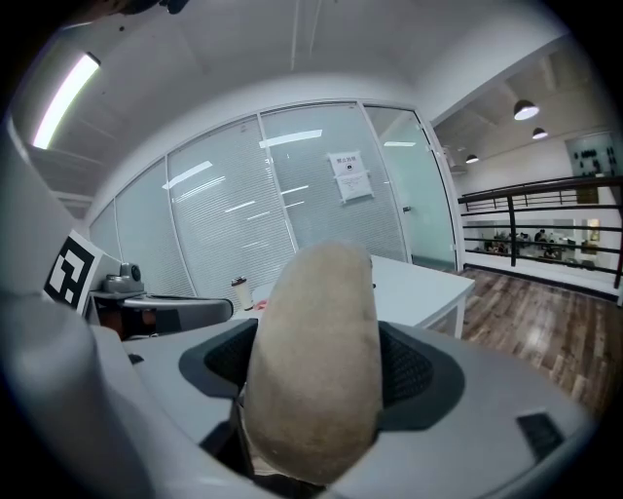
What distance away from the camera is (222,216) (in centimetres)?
116.5

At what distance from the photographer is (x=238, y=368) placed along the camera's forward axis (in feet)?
0.240

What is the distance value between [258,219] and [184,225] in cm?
75.5

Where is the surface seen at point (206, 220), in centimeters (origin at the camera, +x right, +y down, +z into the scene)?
(-97.0, -26.5, 114.8)

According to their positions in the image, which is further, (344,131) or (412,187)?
(412,187)

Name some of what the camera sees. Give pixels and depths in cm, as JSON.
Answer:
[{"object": "case", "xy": [311, 362], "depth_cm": 6.6}]

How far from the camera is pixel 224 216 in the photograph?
45.93 inches

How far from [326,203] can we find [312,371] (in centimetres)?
130.2

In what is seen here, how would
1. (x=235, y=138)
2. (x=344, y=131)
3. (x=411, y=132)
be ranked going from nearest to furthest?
(x=235, y=138), (x=344, y=131), (x=411, y=132)

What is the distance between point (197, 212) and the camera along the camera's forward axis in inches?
44.44

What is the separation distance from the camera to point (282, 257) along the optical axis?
1260mm

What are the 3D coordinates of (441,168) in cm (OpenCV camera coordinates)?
(163.1, -105.0, 138.7)

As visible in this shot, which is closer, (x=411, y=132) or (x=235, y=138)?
(x=235, y=138)

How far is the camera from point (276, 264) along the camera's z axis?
1.258m

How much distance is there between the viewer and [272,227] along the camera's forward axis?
1.227 metres

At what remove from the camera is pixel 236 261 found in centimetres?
121.2

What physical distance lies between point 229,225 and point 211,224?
0.176 meters

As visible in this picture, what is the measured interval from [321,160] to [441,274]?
1266 millimetres
